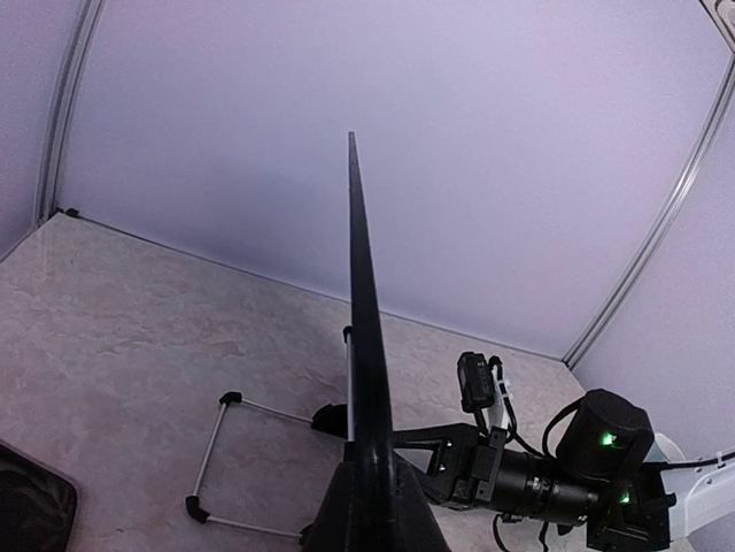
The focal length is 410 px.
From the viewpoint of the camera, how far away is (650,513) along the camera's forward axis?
0.776 ft

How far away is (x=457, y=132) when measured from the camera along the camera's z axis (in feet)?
2.056

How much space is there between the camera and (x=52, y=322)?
35.2 centimetres

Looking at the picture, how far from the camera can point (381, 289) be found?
2.443 ft

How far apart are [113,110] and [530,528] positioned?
812mm

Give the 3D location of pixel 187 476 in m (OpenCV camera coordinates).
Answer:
(-0.157, 0.173, 0.300)

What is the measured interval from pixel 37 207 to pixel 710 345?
4.177 feet

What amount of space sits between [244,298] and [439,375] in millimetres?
324

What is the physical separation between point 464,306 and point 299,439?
49.7cm

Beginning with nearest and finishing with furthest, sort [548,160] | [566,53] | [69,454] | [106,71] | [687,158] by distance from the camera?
1. [69,454]
2. [106,71]
3. [566,53]
4. [548,160]
5. [687,158]

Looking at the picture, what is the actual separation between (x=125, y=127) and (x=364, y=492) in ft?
2.098

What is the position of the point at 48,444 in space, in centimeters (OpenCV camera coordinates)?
(-27.0, 14.1, 24.7)

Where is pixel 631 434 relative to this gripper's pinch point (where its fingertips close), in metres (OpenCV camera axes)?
(0.198, 0.068, 0.154)

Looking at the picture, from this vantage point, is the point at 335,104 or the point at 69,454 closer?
the point at 69,454

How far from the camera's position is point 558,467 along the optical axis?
28.7cm

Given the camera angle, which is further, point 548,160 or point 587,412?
point 548,160

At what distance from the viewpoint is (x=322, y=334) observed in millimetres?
587

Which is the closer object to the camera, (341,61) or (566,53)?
(341,61)

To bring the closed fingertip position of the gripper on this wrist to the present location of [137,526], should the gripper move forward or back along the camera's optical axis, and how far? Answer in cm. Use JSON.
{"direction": "forward", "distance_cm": 14.2}

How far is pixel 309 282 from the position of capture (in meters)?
0.707

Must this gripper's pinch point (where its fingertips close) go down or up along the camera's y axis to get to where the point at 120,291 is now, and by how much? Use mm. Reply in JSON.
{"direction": "up", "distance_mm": 32}

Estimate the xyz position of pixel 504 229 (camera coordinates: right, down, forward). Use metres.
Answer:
(0.256, -0.090, 0.734)

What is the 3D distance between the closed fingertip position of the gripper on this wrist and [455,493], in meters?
0.227

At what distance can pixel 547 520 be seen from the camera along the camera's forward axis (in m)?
0.282

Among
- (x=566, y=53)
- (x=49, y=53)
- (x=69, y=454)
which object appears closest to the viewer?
(x=69, y=454)

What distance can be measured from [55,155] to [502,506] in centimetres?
73.1

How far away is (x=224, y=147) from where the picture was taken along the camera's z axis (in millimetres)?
567
